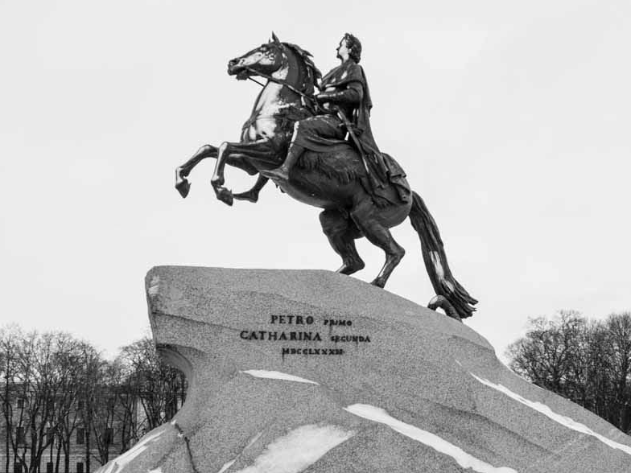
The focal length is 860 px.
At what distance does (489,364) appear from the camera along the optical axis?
9.57 m

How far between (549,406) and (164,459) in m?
4.26

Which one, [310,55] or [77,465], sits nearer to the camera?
[310,55]

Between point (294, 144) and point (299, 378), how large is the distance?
119 inches

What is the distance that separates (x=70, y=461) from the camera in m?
66.3

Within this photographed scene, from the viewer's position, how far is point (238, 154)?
33.3 feet

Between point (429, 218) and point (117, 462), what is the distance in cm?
564

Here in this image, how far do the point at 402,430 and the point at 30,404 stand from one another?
45190 millimetres

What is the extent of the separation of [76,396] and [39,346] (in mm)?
4217

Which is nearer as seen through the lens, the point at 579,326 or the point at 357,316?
the point at 357,316

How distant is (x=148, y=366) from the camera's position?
45854mm

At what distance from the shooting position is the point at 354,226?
11.5 m

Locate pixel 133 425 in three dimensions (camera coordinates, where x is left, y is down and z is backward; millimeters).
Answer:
(10319, 10730, -48540)

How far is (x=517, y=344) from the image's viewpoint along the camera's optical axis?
2272 inches

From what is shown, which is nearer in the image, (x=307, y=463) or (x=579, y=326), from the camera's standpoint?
(x=307, y=463)

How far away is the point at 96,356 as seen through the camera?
173ft

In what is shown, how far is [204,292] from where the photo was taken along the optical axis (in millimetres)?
8927

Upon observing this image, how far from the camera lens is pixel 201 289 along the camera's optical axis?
8.93 m

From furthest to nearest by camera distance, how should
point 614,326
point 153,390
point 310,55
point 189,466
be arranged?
point 614,326, point 153,390, point 310,55, point 189,466

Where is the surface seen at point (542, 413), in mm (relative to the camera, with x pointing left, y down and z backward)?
(-2469, 1918, -9256)

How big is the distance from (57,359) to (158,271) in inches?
1728

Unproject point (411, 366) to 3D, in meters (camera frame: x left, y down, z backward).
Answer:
(-1.01, 1.37, -9.01)

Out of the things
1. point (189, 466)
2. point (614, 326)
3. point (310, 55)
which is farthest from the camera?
point (614, 326)
